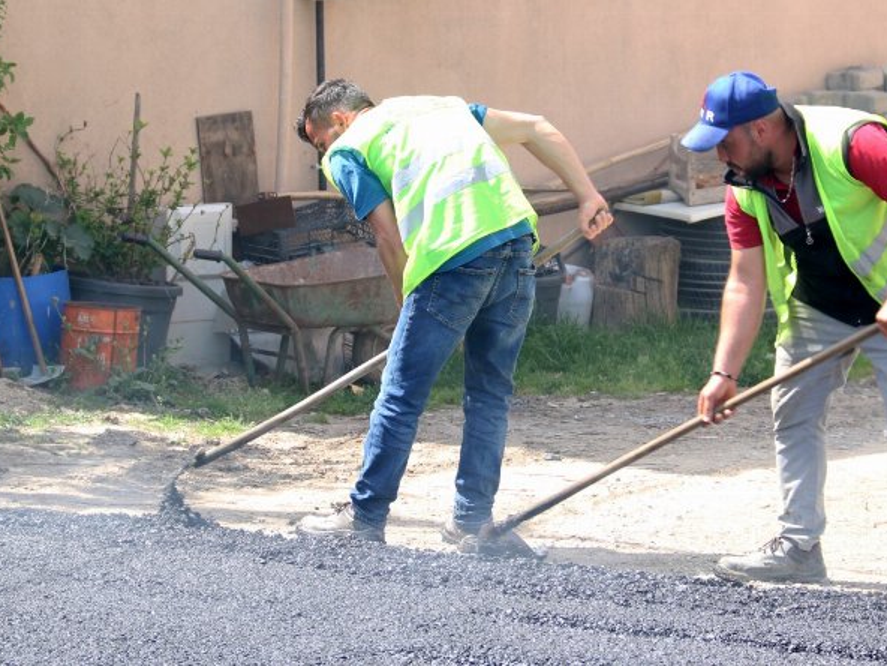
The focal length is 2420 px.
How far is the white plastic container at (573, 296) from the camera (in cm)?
1453.5
